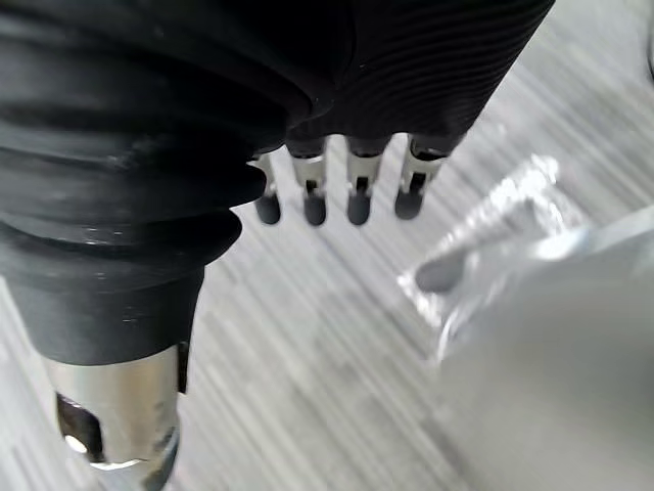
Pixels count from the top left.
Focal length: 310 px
How far from the surface at (429, 230) is the surface at (407, 73), in meters?

0.527

distance from camera to the surface at (382, 223), in meters?

0.594

Distance from camera to the surface at (407, 73): does it exceed 0.2 meters? (yes/no)

no

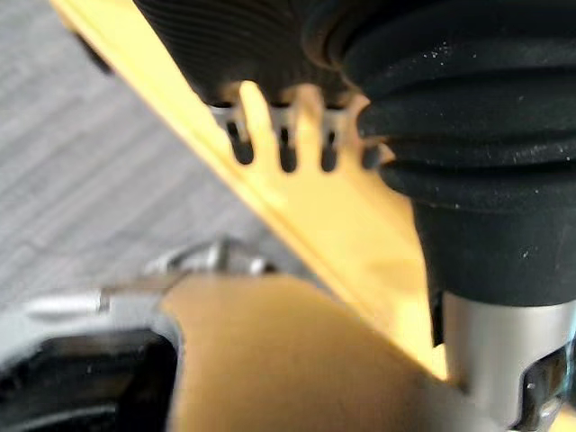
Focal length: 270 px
How far from the surface at (11, 163) is the surface at (248, 58), in meters?

0.654

distance from camera to the surface at (211, 55), in meters?

0.085

Distance from camera to the surface at (4, 211): does it exceed 0.99 meters? (yes/no)

no

